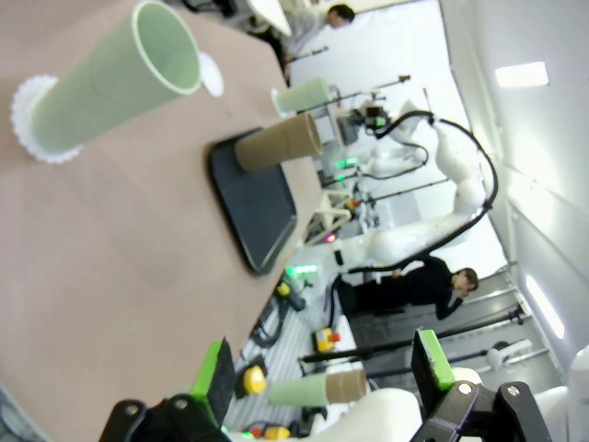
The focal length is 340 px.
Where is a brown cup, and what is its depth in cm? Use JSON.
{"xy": [293, 138], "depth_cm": 59.3}
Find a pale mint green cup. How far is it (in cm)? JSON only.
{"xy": [142, 66], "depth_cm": 19.1}
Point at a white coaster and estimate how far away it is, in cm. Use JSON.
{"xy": [213, 83], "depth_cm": 62.6}
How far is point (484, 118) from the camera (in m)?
3.271
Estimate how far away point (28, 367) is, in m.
0.192
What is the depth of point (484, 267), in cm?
358.0
